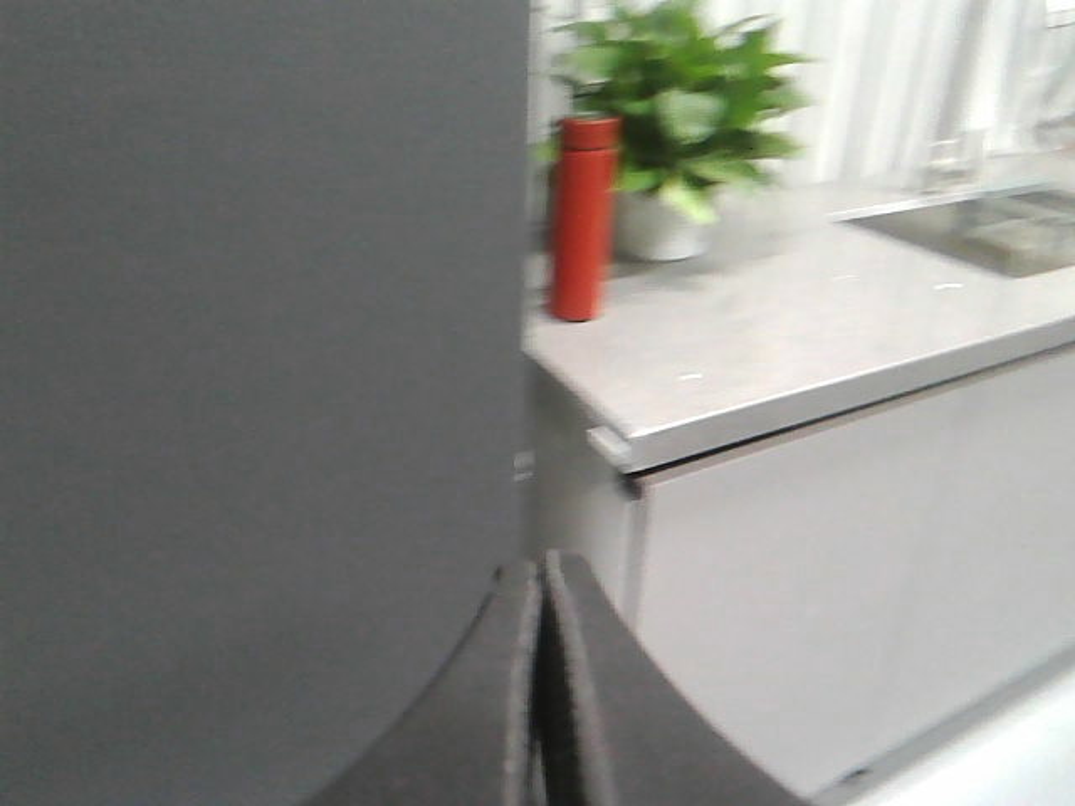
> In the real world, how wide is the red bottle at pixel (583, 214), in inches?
Around 3in
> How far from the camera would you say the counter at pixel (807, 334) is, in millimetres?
Around 966mm
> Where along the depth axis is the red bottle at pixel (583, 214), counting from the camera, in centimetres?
Around 91cm
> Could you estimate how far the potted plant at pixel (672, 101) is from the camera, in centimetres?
Around 97cm
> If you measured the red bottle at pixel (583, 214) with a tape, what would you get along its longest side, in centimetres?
Around 24cm
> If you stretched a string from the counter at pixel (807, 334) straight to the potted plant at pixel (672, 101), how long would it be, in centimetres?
Around 32cm
